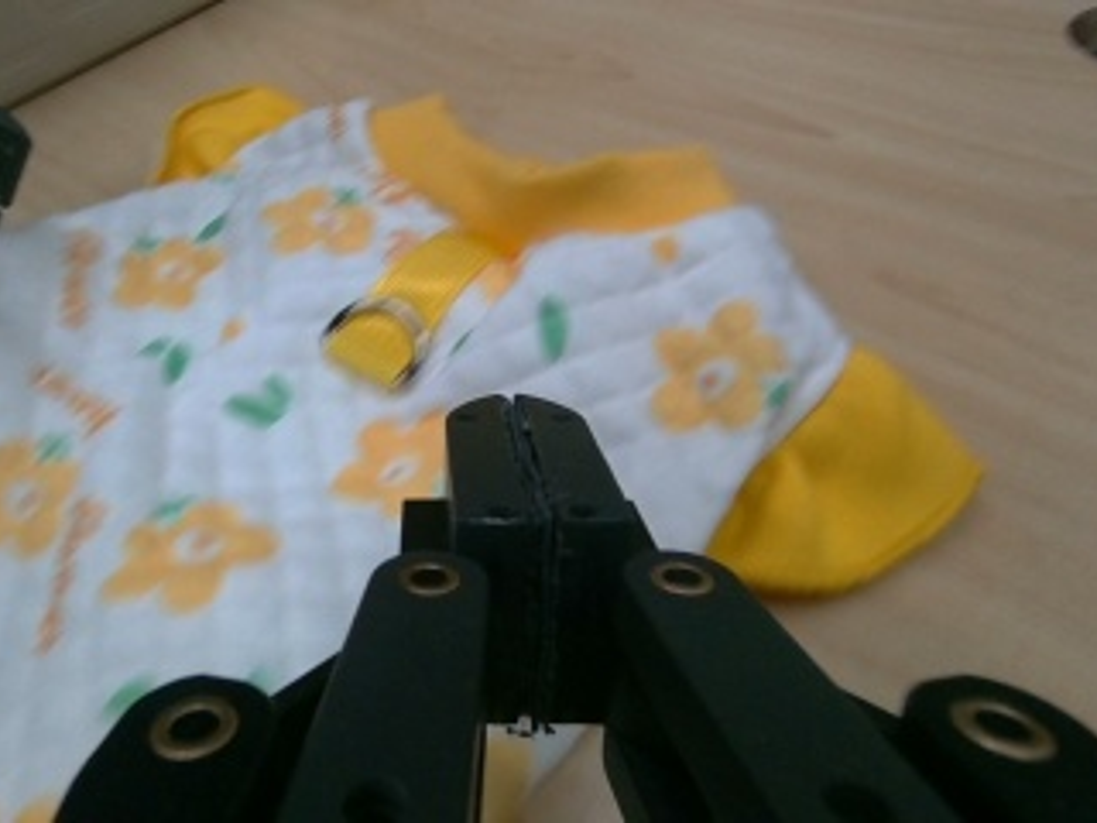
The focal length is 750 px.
Q: If the camera panned left, would the garment located at x=59, y=512's distance from the centre of the view grow?
A: No.
Q: Which side of the photo is the yellow cuff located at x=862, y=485 not on, left or right?
A: Left.
